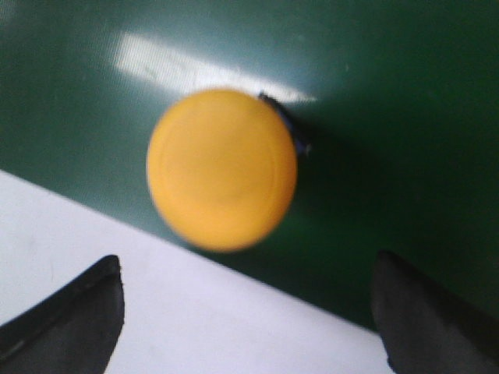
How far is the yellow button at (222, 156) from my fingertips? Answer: Approx. 1.6 in.
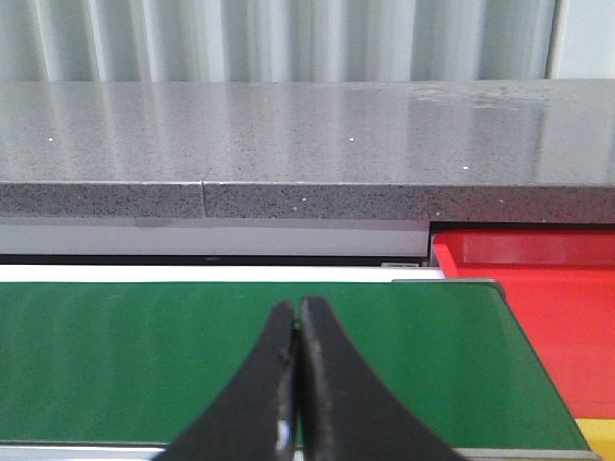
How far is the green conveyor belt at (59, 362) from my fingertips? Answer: Approx. 9.9 in.
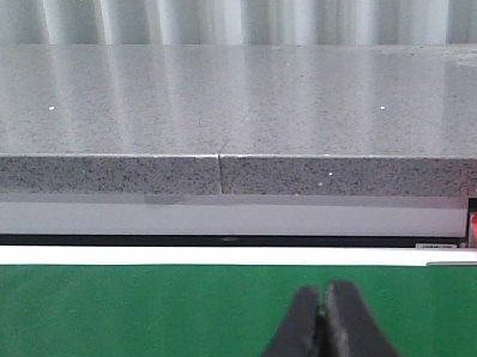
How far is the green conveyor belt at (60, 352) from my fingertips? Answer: Approx. 10.0 in.
